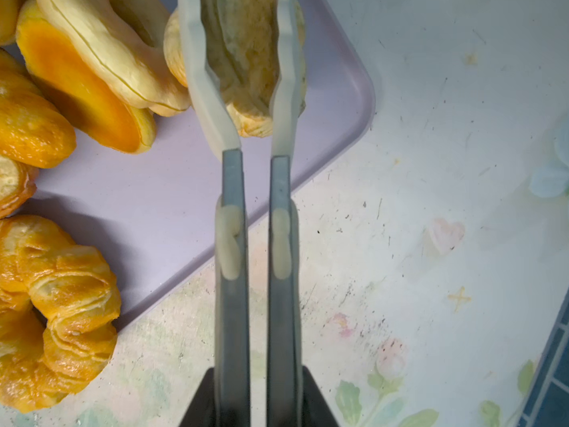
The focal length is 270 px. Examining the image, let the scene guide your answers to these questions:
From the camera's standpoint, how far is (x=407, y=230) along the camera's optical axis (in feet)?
0.90

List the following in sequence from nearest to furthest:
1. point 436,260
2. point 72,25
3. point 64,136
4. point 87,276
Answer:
point 72,25
point 64,136
point 87,276
point 436,260

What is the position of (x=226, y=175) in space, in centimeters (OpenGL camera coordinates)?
(-1.8, 1.1, -8.2)

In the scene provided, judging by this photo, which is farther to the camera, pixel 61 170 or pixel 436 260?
pixel 436 260

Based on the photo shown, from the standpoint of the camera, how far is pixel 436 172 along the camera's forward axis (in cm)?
27.3

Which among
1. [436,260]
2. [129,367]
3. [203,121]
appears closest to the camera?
[203,121]

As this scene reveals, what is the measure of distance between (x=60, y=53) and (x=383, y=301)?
313 mm

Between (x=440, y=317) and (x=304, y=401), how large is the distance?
0.28 metres

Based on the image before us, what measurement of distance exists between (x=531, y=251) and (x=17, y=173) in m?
0.45

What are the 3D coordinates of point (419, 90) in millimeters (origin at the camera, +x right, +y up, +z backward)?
(116, 101, -259)

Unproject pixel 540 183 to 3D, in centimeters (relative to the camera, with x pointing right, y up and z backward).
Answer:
(24.4, 2.6, -29.3)

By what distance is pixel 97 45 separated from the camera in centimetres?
12.6

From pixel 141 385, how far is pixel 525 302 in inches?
15.81

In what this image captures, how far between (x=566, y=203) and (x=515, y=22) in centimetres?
16.8

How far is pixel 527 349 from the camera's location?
32.0 centimetres

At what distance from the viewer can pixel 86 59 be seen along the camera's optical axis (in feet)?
0.42

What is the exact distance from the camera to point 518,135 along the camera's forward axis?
283 mm

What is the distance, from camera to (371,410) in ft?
0.97

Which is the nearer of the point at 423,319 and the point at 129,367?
the point at 129,367

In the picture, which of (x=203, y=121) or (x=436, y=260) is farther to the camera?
(x=436, y=260)

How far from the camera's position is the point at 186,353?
24.9 cm

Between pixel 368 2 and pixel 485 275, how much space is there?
265 millimetres

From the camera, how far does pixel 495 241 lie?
11.57 inches
